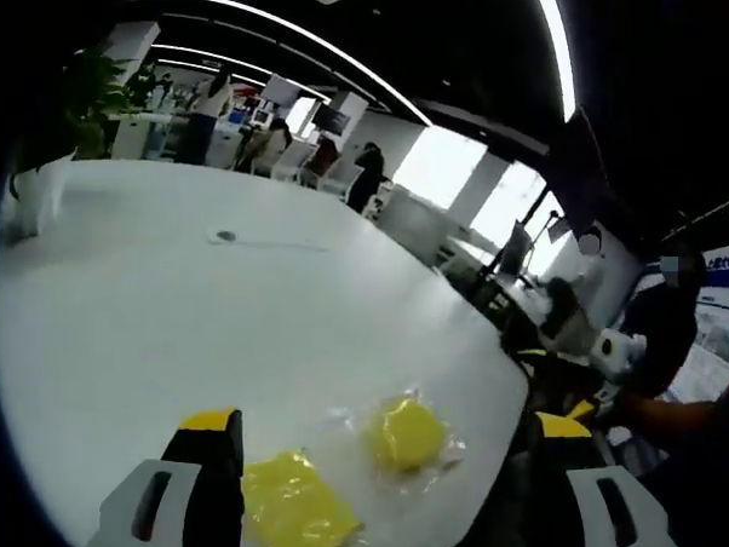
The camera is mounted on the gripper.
### Who is nearer to the camera, the surface at (360, 96) or the surface at (505, 163)?
[1] the surface at (360, 96) [2] the surface at (505, 163)
2

### The surface at (281, 494) or the surface at (407, 180), which one's closer?
[1] the surface at (407, 180) [2] the surface at (281, 494)
2

### Tell me the distance between the camera and the surface at (237, 445).
[1] 11 centimetres [2] 15 centimetres [3] 22 centimetres [4] 8 centimetres
4

### From this vantage point, how far off is the surface at (474, 125)?
[1] 718 centimetres [2] 170 centimetres [3] 1478 centimetres [4] 349 centimetres
4

### From where this photo was taken, how far away is the surface at (350, 165)?
[1] 274 centimetres [2] 530 centimetres [3] 1025 centimetres
1

### Measure how far the surface at (360, 96) and the surface at (281, 494) are from each other.
[1] 651 centimetres [2] 1711 centimetres [3] 2775 centimetres [4] 1055 centimetres
1

